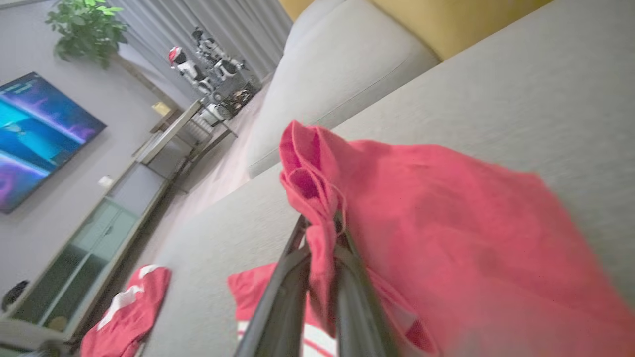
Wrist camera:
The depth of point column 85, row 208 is 2.09 metres.
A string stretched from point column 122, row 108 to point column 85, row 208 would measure 1.33 metres.
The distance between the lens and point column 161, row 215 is 2.45 metres.
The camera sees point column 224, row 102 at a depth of 3.15 metres.
